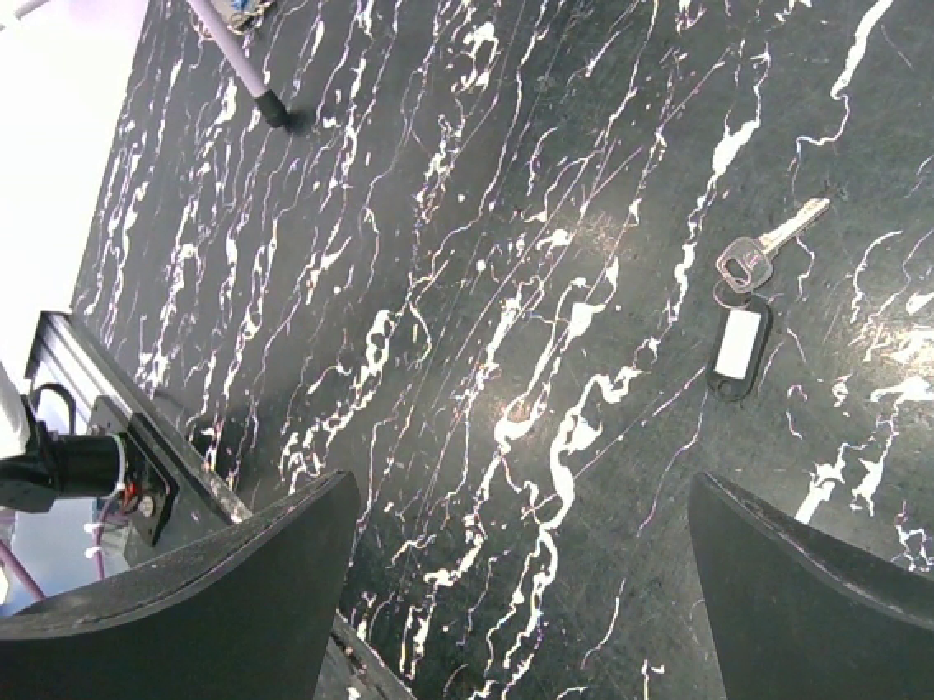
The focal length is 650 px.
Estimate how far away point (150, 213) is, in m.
0.659
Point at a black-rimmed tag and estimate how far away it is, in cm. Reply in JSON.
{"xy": [745, 325], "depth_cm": 28.8}
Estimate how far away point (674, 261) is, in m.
0.315
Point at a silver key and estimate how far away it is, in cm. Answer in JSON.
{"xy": [751, 256], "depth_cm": 29.1}
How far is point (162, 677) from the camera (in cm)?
7.0
